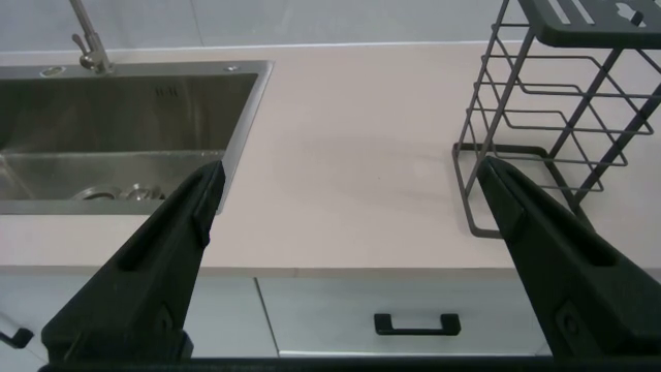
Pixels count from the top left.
more remote of the drawer handle located at x=416, y=332 and point x=444, y=35 = point x=444, y=35
depth to point x=289, y=74 (centimeters) = 63.9
estimated depth of point x=365, y=273 (centimeters) = 32.4
point x=423, y=204 distance from lens (centimeters) = 38.2
point x=274, y=174 camera depth (centimeters) = 42.4
